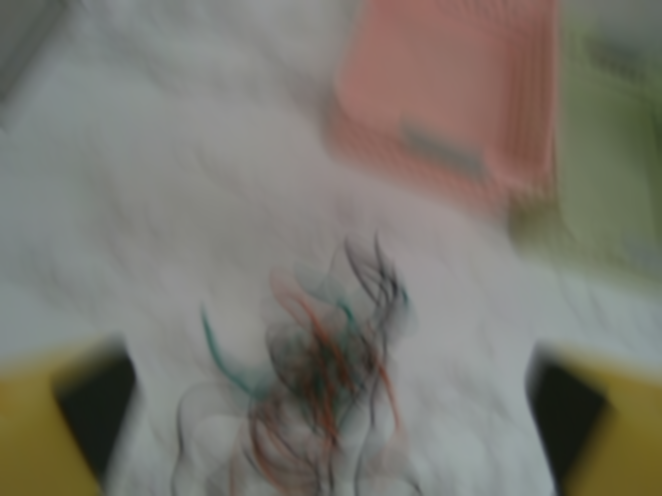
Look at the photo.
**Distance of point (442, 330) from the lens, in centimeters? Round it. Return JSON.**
{"estimate_cm": 37}

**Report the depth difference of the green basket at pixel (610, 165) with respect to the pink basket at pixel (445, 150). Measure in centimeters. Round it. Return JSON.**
{"estimate_cm": 16}

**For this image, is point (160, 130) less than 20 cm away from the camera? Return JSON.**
{"estimate": false}

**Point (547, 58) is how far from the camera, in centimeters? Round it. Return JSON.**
{"estimate_cm": 43}

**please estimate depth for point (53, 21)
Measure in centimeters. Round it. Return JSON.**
{"estimate_cm": 40}

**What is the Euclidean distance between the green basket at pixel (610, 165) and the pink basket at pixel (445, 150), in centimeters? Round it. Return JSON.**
{"estimate_cm": 31}

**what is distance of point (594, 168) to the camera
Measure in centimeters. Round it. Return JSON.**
{"estimate_cm": 50}

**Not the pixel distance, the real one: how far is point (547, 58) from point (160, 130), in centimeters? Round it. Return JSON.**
{"estimate_cm": 41}

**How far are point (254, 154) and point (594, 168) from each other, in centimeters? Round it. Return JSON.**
{"estimate_cm": 41}

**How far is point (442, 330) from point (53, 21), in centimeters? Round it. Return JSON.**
{"estimate_cm": 48}

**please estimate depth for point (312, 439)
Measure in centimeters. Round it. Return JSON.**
{"estimate_cm": 31}

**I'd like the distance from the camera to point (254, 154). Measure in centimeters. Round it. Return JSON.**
{"estimate_cm": 39}

